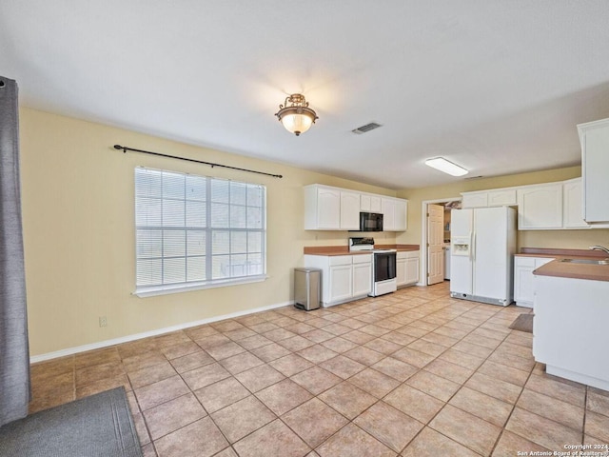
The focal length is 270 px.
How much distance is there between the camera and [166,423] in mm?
1870

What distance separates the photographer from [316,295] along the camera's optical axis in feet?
15.2

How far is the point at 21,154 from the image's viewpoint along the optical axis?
2656 millimetres

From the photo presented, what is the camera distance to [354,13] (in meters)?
1.53

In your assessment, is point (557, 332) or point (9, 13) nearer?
point (9, 13)

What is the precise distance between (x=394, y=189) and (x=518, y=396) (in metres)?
5.64

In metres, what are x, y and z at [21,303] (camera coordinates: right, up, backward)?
(-2.06, -0.54, -1.96)

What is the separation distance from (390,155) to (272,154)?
184 centimetres

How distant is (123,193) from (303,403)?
302 centimetres

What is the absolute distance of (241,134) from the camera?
338 centimetres

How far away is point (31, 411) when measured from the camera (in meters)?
2.00

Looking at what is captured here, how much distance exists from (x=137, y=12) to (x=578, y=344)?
4.12 meters

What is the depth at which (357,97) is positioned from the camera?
8.00 feet

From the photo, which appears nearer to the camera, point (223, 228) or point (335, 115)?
point (335, 115)

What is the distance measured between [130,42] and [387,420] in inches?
122

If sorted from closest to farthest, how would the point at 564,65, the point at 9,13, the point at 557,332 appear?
1. the point at 9,13
2. the point at 564,65
3. the point at 557,332

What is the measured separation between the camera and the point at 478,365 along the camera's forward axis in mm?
2654

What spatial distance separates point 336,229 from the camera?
538 centimetres

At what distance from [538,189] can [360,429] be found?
5293 millimetres

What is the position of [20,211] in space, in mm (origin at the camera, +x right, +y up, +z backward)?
(-2089, 122, -1979)

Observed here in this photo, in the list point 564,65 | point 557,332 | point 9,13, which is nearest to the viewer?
point 9,13

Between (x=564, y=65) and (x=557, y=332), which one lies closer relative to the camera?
(x=564, y=65)

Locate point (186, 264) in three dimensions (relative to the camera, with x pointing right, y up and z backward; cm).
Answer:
(-162, -49, -370)
